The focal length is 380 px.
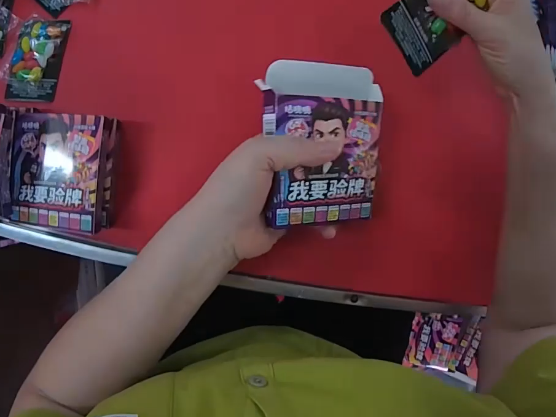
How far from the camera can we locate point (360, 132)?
0.899ft

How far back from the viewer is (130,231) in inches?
12.66

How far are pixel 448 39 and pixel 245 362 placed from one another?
0.933ft

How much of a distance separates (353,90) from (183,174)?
0.555 feet

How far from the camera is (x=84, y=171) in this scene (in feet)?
0.894

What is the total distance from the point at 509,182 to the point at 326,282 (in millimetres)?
189

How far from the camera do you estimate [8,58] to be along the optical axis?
27.8 centimetres

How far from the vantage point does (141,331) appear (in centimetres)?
24.6

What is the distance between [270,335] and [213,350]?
5.9 cm

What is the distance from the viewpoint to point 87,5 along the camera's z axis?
297 mm

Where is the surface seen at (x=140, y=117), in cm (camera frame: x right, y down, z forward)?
(-12.3, -8.2, 31.8)

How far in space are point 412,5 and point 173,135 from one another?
0.753ft

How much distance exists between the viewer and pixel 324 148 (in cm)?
25.4

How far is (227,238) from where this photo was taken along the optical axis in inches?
10.16

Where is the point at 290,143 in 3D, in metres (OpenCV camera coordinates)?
(0.008, -0.043, 0.244)

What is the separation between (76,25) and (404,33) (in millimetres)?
296

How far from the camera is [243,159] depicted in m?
0.241

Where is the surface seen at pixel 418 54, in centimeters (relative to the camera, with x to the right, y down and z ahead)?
(10.4, -11.3, 25.0)
